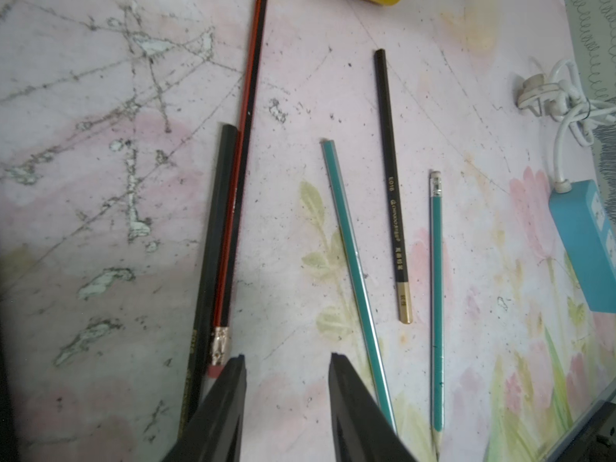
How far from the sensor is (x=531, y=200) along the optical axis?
31.0 cm

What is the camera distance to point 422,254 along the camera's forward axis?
0.650ft

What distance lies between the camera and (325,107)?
6.34 inches

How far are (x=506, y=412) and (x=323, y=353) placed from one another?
199 mm

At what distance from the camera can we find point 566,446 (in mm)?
285

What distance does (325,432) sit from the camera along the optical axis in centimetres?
14.0

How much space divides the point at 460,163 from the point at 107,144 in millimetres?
257

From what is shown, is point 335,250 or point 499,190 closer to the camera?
point 335,250

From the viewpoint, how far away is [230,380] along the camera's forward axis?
7.9cm

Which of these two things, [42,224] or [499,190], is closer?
[42,224]

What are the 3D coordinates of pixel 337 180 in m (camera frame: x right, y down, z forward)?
(0.016, -0.028, 0.154)

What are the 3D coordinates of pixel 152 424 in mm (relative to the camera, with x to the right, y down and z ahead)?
(-61, 70, 97)

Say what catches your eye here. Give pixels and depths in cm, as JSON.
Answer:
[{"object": "red striped pencil", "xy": [239, 200], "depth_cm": 12.2}, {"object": "black pencil", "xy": [212, 240], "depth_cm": 11.3}, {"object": "worktop", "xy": [323, 80], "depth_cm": 16.3}]

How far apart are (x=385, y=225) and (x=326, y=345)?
8.3 cm

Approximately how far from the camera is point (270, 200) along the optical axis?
135 millimetres

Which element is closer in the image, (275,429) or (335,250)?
(275,429)

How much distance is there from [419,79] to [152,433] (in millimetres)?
272

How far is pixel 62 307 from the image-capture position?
8.6 cm
